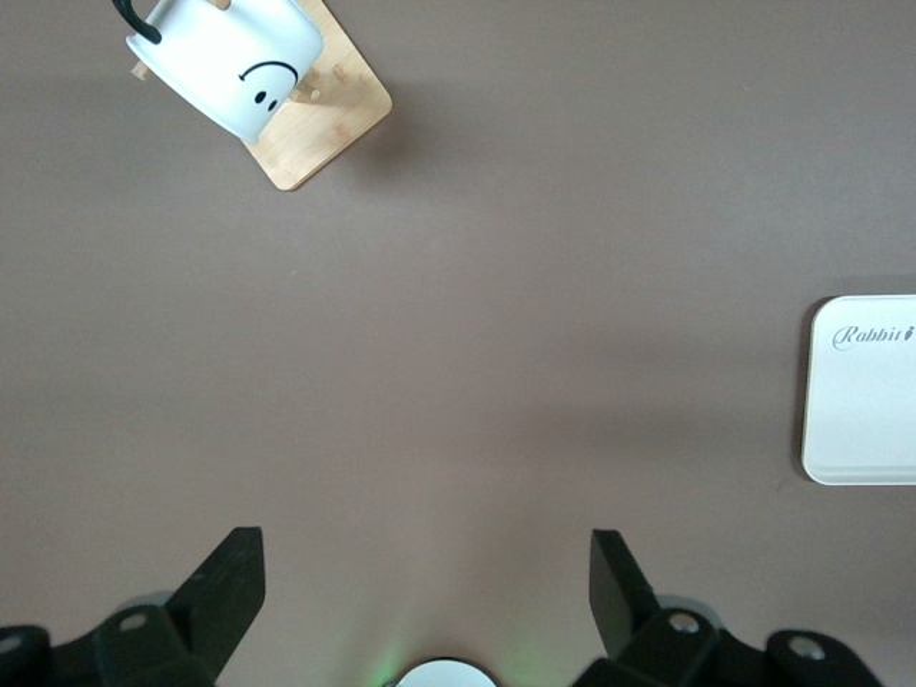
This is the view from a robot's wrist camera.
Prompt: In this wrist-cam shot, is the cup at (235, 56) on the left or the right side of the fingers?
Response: Left, no doubt.

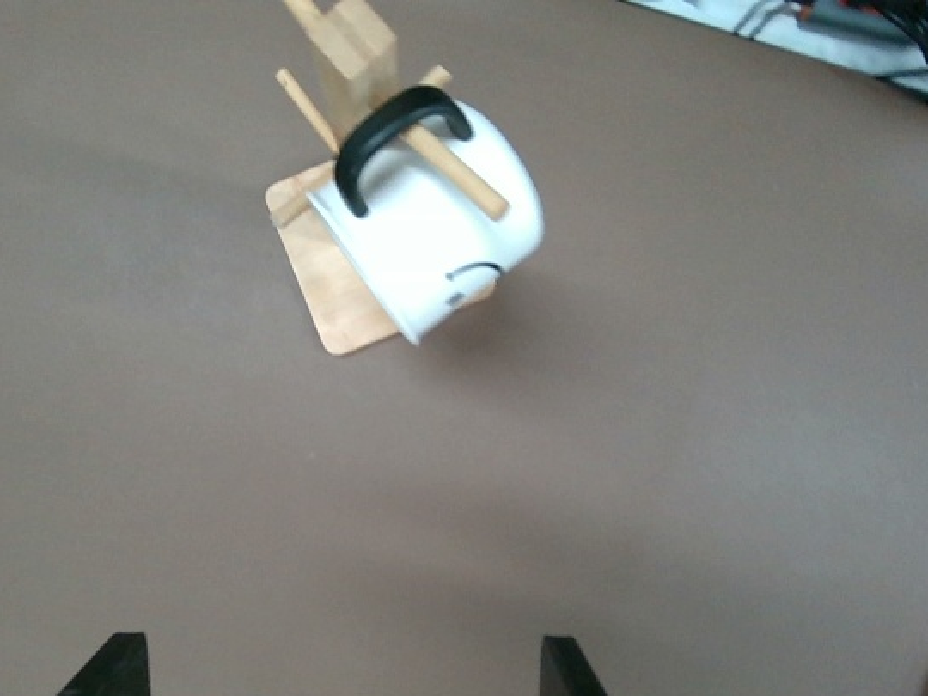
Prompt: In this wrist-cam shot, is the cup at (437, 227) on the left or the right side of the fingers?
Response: Right, no doubt.

